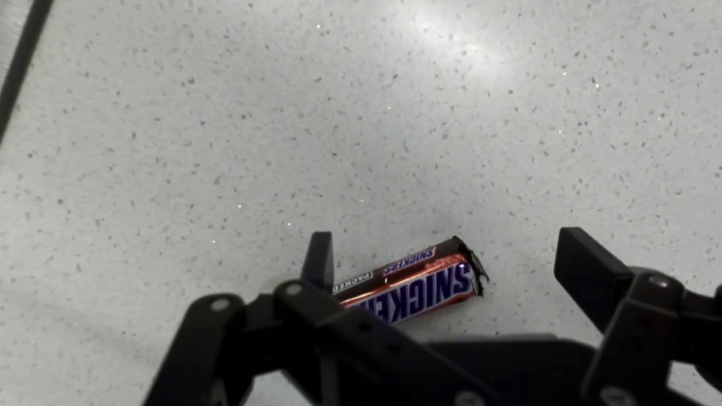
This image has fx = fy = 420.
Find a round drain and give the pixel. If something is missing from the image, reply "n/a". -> n/a
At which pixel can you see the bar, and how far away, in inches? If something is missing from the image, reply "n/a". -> [419, 286], 8 inches
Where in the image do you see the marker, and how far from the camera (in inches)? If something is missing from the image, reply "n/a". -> n/a
